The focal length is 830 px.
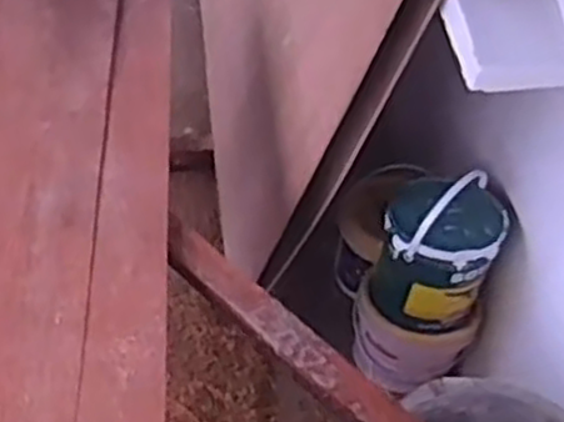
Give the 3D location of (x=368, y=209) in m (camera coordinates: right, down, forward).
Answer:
(0.159, -0.003, 1.808)

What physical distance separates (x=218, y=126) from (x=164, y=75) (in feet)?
2.008

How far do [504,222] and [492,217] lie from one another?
2.4cm

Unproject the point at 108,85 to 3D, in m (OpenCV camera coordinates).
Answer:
(-0.289, -0.212, 1.365)

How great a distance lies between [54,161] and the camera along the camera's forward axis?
4.010ft

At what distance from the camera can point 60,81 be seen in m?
1.342

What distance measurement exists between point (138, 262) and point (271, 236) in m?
0.498

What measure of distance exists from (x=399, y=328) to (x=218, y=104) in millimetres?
765

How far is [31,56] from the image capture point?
4.497 ft

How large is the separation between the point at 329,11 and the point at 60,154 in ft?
1.631

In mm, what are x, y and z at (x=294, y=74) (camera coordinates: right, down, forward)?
(11, -243, 1544)

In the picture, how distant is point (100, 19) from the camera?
58.27 inches

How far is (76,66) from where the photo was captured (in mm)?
1375

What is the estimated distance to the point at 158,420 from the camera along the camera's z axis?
3.105ft

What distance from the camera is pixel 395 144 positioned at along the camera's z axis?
1.773m

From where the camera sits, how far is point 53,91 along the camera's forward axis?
4.347 feet

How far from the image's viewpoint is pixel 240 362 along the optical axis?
1648 millimetres
